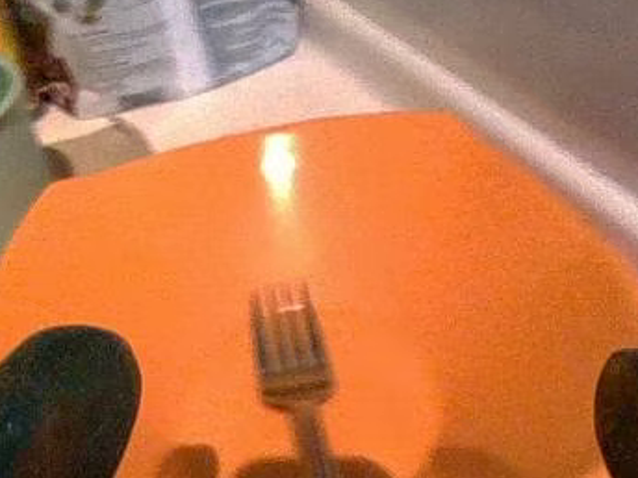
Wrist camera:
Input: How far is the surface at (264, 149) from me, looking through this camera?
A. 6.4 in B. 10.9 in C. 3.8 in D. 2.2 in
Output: B.
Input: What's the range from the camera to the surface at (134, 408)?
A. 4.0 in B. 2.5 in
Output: A.
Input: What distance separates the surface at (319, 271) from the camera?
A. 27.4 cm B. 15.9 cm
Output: A.
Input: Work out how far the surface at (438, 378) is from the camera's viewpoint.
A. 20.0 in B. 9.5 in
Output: B.
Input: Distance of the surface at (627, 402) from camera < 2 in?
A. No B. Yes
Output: A.
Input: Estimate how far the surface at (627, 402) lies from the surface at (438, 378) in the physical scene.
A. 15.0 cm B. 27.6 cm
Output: A.
